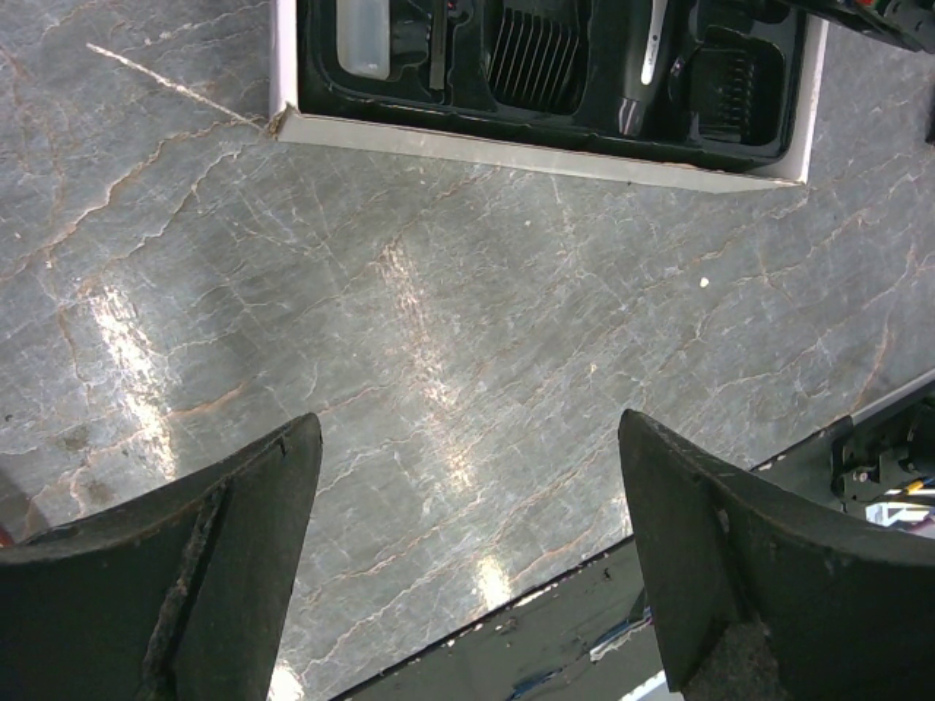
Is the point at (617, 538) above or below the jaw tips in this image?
The point at (617, 538) appears below the jaw tips in the image.
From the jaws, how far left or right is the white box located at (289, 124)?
Just about 7.1cm left.
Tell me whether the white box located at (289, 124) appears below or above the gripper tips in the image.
The white box located at (289, 124) appears above the gripper tips in the image.
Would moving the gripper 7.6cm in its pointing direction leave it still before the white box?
yes
